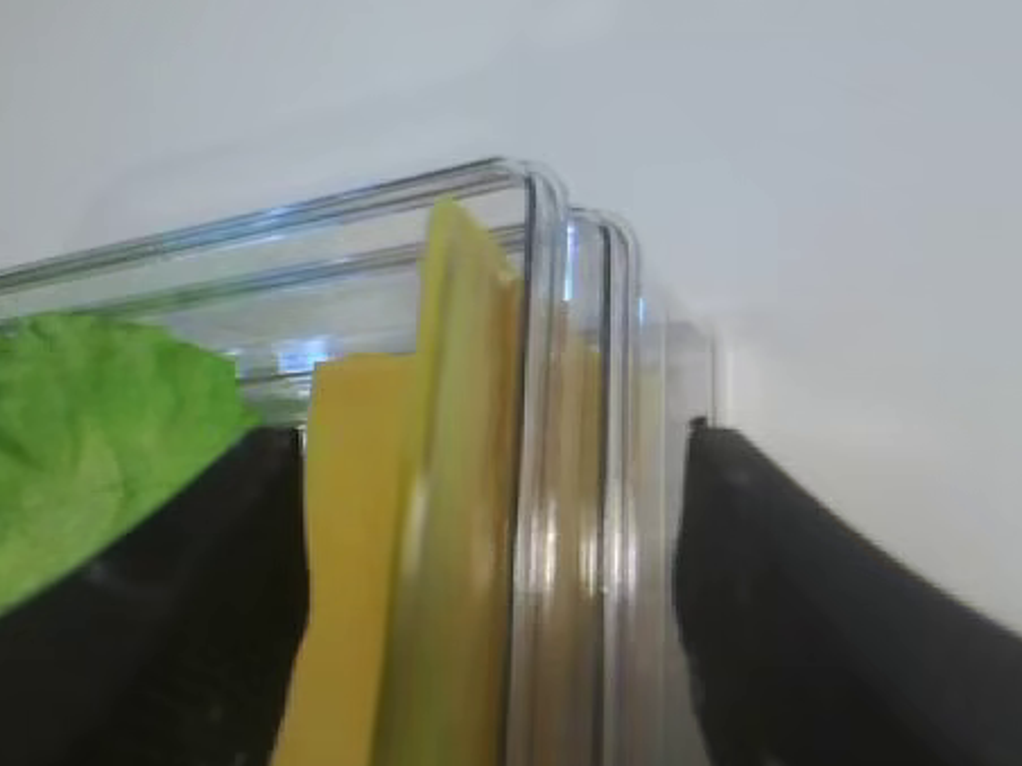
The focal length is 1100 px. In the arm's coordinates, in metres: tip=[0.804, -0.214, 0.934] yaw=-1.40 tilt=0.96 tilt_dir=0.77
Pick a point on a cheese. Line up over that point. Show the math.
Cheese: at (455, 520)
Going straight down, the gripper lands at: (837, 585)
Gap right in the picture ≈ -0.014 m
Gap up in the picture ≈ 0.001 m
Picture right, in the arm's axes = (cos(yaw), sin(yaw)) = (cos(-1.40), sin(-1.40)) = (0.170, -0.985)
Picture up, in the arm's axes = (-sin(yaw), cos(yaw)) = (0.985, 0.170)
Move = gap right × picture right + gap up × picture up = -0.014 × (0.170, -0.985) + 0.001 × (0.985, 0.170) = (-0.001, 0.014) m
Target = tip + move = (0.804, -0.214) + (-0.001, 0.014) = (0.803, -0.200) m
Distance to move = √((-0.001)² + 0.014²) = 0.014 m
Already lined up (within 0.02 m)? 0.014 < 0.02, so yes
